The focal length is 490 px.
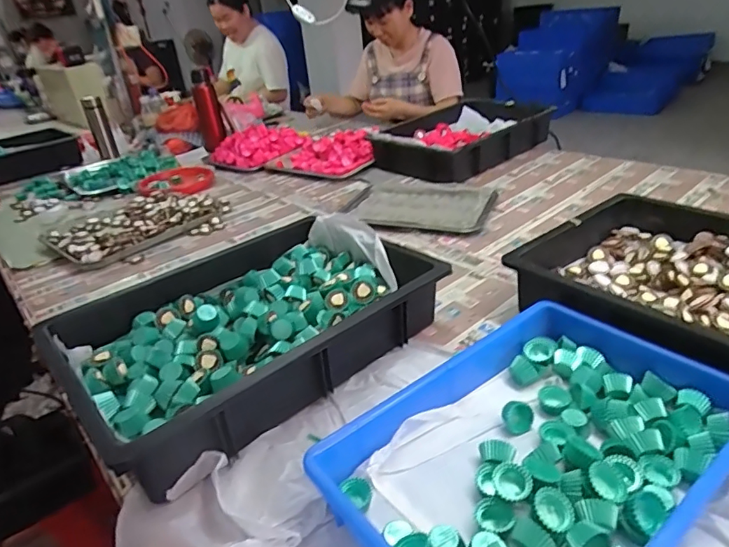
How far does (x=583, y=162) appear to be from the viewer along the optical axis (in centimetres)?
116.3

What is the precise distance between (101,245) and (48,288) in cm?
13.2

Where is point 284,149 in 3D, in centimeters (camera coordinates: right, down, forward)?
(-24.5, -37.9, 149.4)

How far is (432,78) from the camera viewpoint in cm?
165.8

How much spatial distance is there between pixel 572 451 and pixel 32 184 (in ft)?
5.88

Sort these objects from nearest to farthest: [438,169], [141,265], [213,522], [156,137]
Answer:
1. [213,522]
2. [141,265]
3. [438,169]
4. [156,137]

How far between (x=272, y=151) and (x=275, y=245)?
761mm

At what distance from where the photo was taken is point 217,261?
0.75 m

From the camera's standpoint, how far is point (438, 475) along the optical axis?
1.574 feet

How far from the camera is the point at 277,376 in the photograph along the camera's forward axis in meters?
0.50

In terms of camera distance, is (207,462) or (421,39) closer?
(207,462)

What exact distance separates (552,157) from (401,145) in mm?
376

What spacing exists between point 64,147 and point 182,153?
523 millimetres

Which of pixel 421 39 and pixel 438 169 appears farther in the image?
pixel 421 39

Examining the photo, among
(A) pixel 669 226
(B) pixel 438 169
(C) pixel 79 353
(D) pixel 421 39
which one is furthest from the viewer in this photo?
(D) pixel 421 39

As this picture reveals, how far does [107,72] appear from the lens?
208.3cm

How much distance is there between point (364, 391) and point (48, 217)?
1.20 m

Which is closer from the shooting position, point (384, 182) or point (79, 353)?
point (79, 353)

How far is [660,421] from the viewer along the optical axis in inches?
18.35

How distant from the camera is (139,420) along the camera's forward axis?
19.61 inches

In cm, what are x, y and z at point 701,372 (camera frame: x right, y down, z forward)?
(33.2, 9.8, 48.4)

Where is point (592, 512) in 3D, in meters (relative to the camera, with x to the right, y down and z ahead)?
(0.186, 0.194, 0.399)

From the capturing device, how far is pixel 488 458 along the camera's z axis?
0.46 metres
